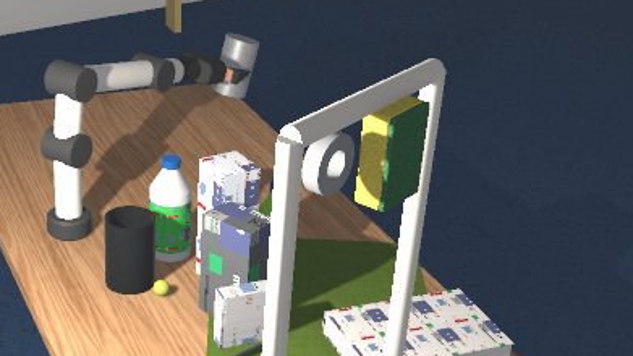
(1) What's the depth to the mug at (237,59) (m)? Tell me briefly.
Solution: It's about 2.11 meters away.
(2) What's nearer the camera in this picture, the box at (232,250) or the sponge at (392,154)? Tell me briefly.
Solution: That's the sponge.
(3) Taking the point at (36,112) as the reference, how far behind it is the point at (522,350) in depth (m)? Tell me briefly.
Solution: Approximately 0.51 meters.
